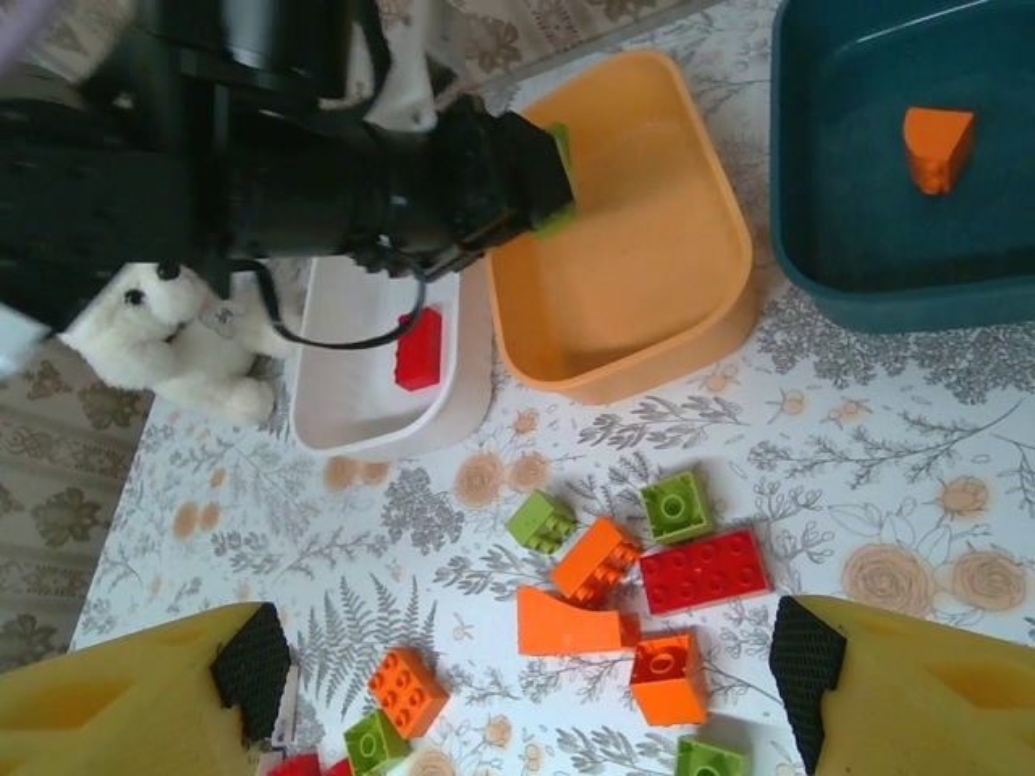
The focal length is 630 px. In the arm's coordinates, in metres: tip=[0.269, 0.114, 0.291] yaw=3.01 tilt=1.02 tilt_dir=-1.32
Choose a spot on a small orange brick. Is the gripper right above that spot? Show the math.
Small orange brick: at (408, 691)
Where the gripper would land: (825, 680)
Offset right in the picture ≈ -0.244 m
Offset up in the picture ≈ 0.002 m
Picture right, in the arm's axes = (cos(yaw), sin(yaw)) = (cos(3.01), sin(3.01)) = (-0.991, 0.131)
Picture up, in the arm's axes = (-sin(yaw), cos(yaw)) = (-0.131, -0.991)
Move = offset right × picture right + offset up × picture up = -0.244 × (-0.991, 0.131) + 0.002 × (-0.131, -0.991) = (0.242, -0.034) m
Goal = tip + move = (0.269, 0.114) + (0.242, -0.034) = (0.511, 0.080) m
Length of the move = √(0.242² + (-0.034)²) = 0.244 m
Lined up (within 0.02 m)? 0.244 ≥ 0.02, so no
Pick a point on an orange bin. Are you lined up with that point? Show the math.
Orange bin: at (631, 299)
Where the gripper would land: (825, 680)
Offset right in the picture ≈ -0.073 m
Offset up in the picture ≈ 0.246 m
Picture right, in the arm's axes = (cos(yaw), sin(yaw)) = (cos(3.01), sin(3.01)) = (-0.991, 0.131)
Picture up, in the arm's axes = (-sin(yaw), cos(yaw)) = (-0.131, -0.991)
Move = offset right × picture right + offset up × picture up = -0.073 × (-0.991, 0.131) + 0.246 × (-0.131, -0.991) = (0.040, -0.253) m
Goal = tip + move = (0.269, 0.114) + (0.040, -0.253) = (0.309, -0.139) m
Length of the move = √(0.040² + (-0.253)²) = 0.256 m
Lined up (within 0.02 m)? 0.256 ≥ 0.02, so no
